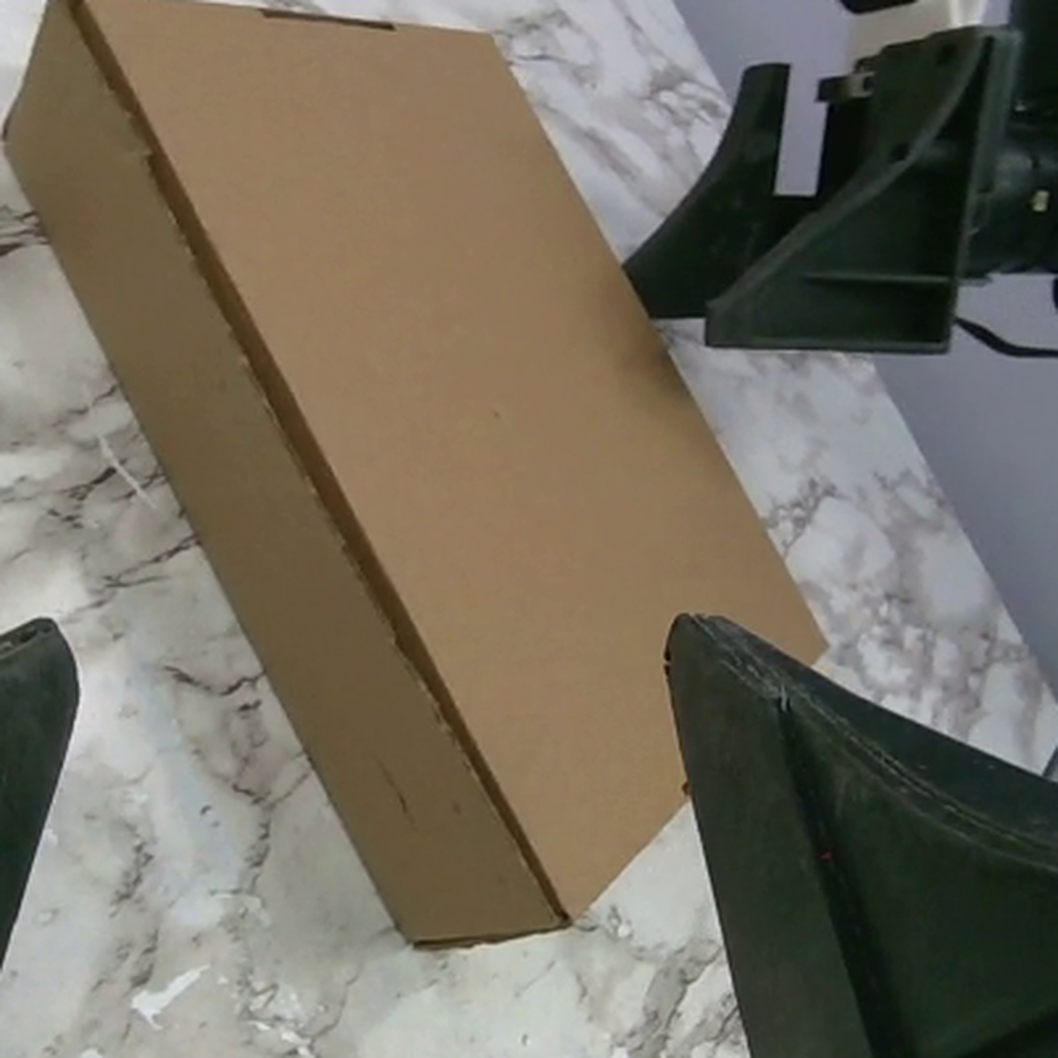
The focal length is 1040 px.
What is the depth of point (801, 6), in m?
0.707
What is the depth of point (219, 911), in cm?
25.1
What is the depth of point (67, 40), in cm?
26.1
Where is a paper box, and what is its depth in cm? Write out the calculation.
Location: (411, 369)
Edges: (202, 2), (644, 846)
Span in the image = sqrt((644 - 202)**2 + (846 - 2)**2) = 953 px
Real span ~ 25.8 cm
Depth = focal length * real span / span in the image = 1040 * 25.8 / 953 = 28.2 cm
